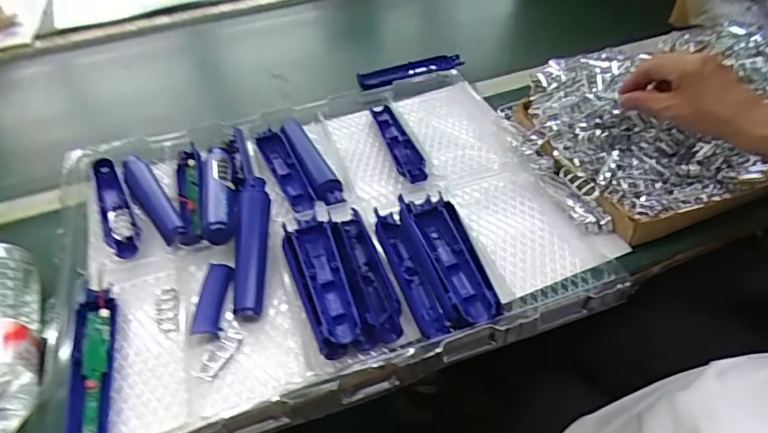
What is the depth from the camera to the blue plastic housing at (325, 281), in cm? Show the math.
Edge pixels: (301, 227), (343, 356)
Actual span parallel to the image plane ≈ 13.8 cm
Span in pixels = √((343 - 301)² + (356 - 227)²) = 136 px
Focal length ≈ 510 px
Distance from the camera = focal length × actual span / span in pixels = 510 × 13.8 / 136 = 51.8 cm
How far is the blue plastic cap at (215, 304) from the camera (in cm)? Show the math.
Edge pixels: (221, 263), (203, 334)
Actual span parallel to the image plane ≈ 7.6 cm
Span in pixels = √((221 - 203)² + (334 - 263)²) = 73 px
Distance from the camera = focal length × actual span / span in pixels = 510 × 7.6 / 73 = 53.1 cm
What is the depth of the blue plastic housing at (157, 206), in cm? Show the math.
Edge pixels: (126, 158), (178, 243)
Actual span parallel to the image plane ≈ 12.0 cm
Span in pixels = √((178 - 126)² + (243 - 158)²) = 100 px
Distance from the camera = focal length × actual span / span in pixels = 510 × 12.0 / 100 = 61.2 cm
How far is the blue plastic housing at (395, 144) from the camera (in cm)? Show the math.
Edge pixels: (383, 104), (419, 182)
Actual span parallel to the image plane ≈ 11.3 cm
Span in pixels = √((419 - 383)² + (182 - 104)²) = 86 px
Distance from the camera = focal length × actual span / span in pixels = 510 × 11.3 / 86 = 67.0 cm
